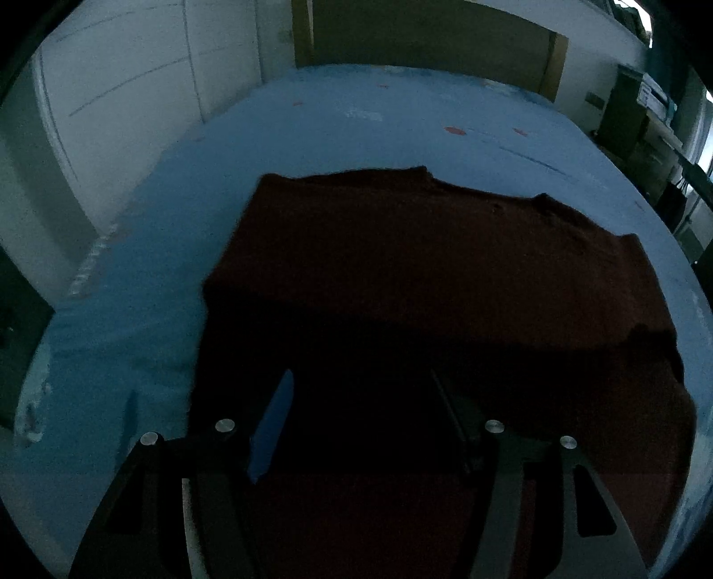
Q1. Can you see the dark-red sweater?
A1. yes

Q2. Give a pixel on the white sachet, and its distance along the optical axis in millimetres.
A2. not in view

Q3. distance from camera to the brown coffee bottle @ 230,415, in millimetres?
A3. brown coffee bottle not found

